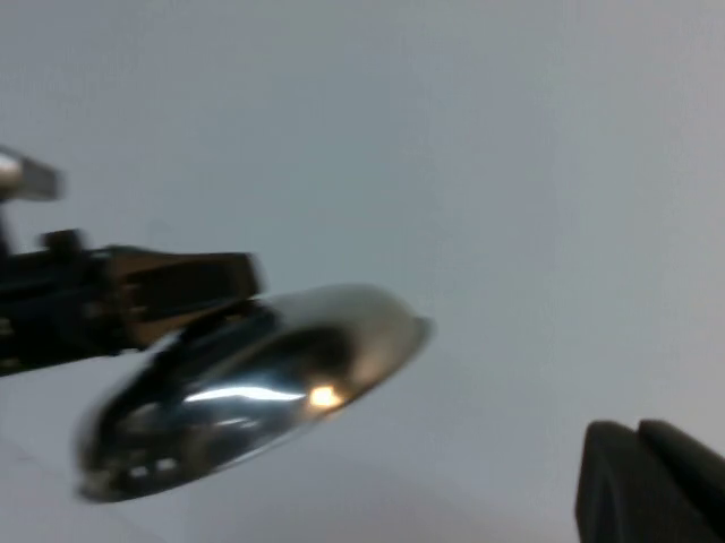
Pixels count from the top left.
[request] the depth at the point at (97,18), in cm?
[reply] 62.2 centimeters
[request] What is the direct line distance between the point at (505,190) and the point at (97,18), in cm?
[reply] 39.6 centimeters
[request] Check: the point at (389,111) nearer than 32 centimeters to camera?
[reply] no
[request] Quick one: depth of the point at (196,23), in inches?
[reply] 23.4 inches
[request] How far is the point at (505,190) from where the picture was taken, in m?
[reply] 0.538 meters
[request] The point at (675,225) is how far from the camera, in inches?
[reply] 19.9 inches
